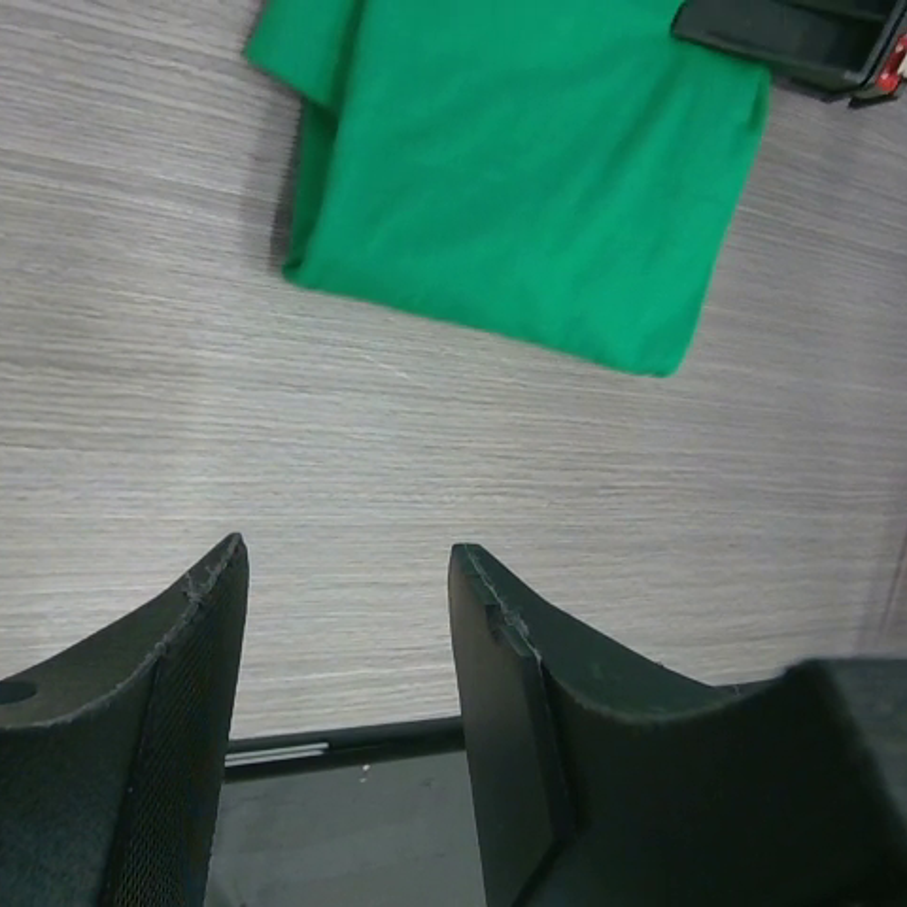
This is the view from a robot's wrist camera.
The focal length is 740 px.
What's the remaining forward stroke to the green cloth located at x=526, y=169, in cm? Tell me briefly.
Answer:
Looks like 21.0 cm.
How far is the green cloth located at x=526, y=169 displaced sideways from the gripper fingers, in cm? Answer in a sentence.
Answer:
It comes to 7.1 cm to the right.
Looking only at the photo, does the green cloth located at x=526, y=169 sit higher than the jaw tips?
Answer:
Yes.
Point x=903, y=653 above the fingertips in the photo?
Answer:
No.
